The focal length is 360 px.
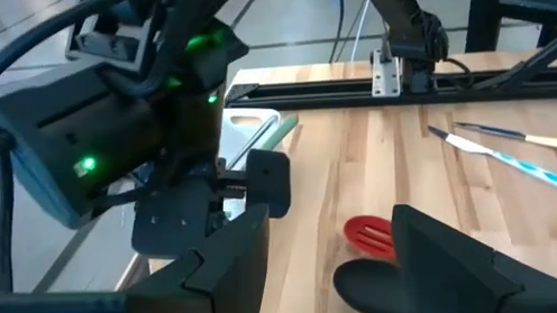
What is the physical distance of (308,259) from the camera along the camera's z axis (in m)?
0.454

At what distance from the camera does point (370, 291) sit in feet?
1.240

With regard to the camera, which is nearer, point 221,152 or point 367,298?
point 367,298

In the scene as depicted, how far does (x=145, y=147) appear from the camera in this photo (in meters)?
0.207

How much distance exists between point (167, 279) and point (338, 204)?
0.460 m

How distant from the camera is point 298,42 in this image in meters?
2.999

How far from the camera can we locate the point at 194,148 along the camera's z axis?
0.813 ft

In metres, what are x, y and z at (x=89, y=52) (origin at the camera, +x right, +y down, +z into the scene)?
(-0.104, -0.058, 0.205)

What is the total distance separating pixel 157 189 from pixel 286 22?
131.34 inches

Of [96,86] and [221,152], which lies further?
[221,152]

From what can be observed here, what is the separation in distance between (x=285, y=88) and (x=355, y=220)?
37.4 centimetres

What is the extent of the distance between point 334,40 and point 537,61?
8.054ft

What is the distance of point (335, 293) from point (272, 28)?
10.378 feet

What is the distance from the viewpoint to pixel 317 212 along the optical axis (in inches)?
20.00

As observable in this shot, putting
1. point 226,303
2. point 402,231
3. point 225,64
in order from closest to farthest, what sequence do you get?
point 226,303, point 402,231, point 225,64

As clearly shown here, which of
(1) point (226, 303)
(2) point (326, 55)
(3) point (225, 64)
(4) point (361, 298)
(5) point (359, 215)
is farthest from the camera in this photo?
(2) point (326, 55)

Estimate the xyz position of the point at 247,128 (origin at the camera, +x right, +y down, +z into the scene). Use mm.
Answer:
(-51, -47, 616)

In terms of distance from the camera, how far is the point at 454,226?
1.456ft

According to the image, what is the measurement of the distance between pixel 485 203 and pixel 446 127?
0.168 meters

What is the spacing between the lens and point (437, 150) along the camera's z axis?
547mm

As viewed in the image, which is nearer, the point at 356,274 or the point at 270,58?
the point at 356,274

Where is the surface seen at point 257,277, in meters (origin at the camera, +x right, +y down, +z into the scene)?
(-0.005, 0.030, 0.090)

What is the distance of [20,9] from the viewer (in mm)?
4899
